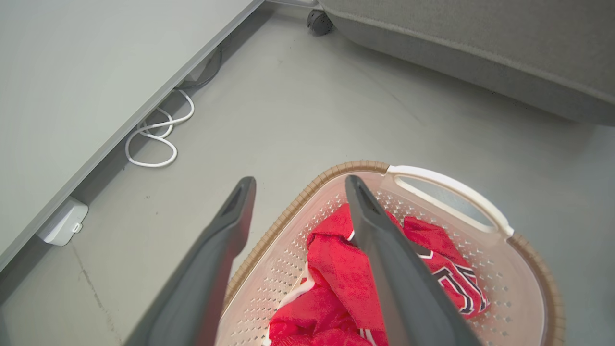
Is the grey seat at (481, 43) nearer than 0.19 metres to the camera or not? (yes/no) No.
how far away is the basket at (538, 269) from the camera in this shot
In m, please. Approximately 0.177 metres.
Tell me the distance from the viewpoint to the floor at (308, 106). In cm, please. It's 49.9 centimetres away.
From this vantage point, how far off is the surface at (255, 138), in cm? Estimated at 49.0 centimetres.
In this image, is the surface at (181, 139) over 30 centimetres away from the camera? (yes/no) Yes.
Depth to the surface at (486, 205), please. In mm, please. That's 190 millimetres.
